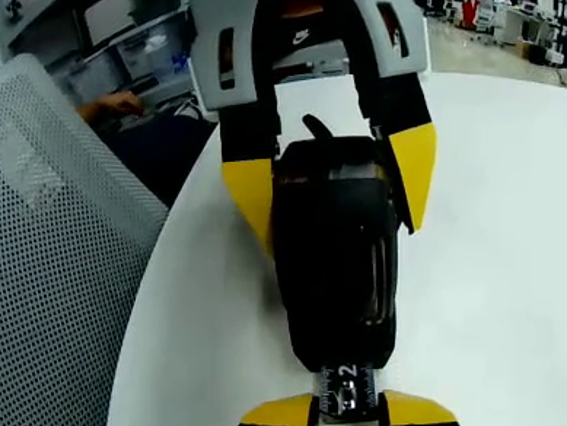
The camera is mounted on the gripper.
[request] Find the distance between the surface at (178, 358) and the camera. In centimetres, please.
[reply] 15 cm
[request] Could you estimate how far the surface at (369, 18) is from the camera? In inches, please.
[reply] 4 in
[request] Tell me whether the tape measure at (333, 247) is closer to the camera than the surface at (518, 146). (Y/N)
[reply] Y
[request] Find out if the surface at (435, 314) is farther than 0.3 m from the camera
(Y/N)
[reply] N
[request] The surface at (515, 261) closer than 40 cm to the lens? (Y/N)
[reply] Y
